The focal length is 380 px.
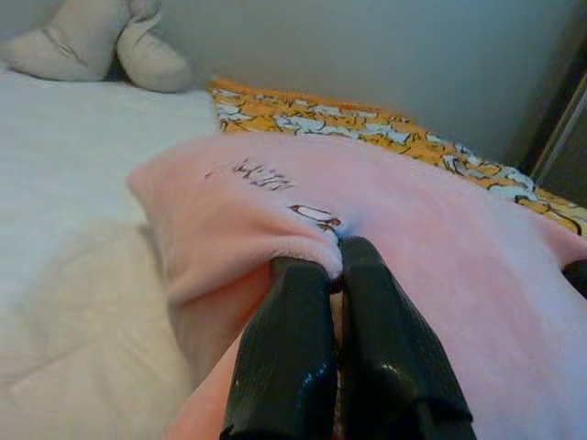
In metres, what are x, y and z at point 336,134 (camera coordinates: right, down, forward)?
(0.103, -0.234, 1.010)

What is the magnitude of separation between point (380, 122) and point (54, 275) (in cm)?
110.6

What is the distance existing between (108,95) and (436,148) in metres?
0.898

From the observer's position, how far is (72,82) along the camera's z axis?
3.259ft

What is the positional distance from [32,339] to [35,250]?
12.3cm

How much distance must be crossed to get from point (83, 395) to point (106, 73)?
107.3 centimetres

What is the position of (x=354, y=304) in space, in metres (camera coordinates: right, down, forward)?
(0.011, 0.016, 0.071)

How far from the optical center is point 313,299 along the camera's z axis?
69mm

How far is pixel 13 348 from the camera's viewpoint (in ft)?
0.899

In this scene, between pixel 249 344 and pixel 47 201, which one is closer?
pixel 249 344

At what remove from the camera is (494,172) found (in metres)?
0.948

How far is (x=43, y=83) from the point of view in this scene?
0.922 m

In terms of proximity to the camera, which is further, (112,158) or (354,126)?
(354,126)

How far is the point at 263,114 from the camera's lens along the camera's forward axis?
103.0 centimetres

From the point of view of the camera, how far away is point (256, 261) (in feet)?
0.331

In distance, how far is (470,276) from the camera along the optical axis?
12.5 cm

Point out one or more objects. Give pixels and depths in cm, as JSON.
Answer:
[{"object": "cream stuffed toy", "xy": [88, 41], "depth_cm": 98.7}]

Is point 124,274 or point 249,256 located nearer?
point 249,256
